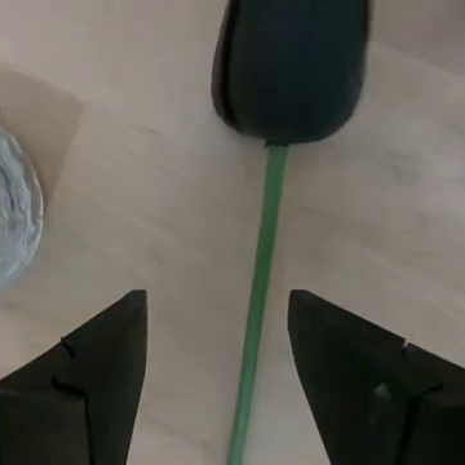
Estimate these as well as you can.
Relative to the gripper, the thin green stem at (258, 297) is on the right.
From the camera's view, the hand is located, with respect to the dark bud at (291, 58), on the left.
Considering only the image's vertical axis, the way the dark bud at (291, 58) lies from the thin green stem at (258, 297) is up.
